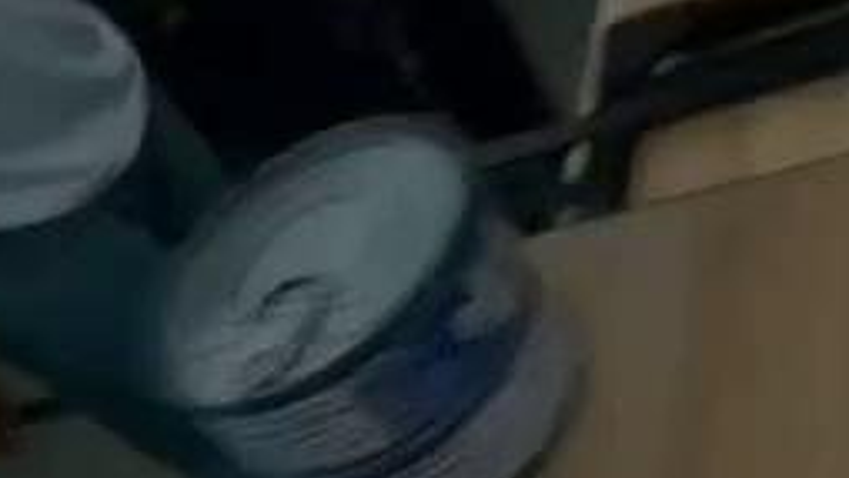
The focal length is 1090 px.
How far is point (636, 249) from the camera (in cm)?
28.3
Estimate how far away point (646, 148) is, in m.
0.556
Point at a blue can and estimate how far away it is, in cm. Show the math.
Location: (366, 366)
Endpoints: (205, 433), (527, 256)
Size in the image = √((527 - 205)² + (433 - 256)²) = 367 px
Physical size ≈ 7.9 cm
Depth = focal length · physical size / size in the image = 1090 · 7.9 / 367 = 23.5 cm
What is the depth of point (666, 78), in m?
0.560
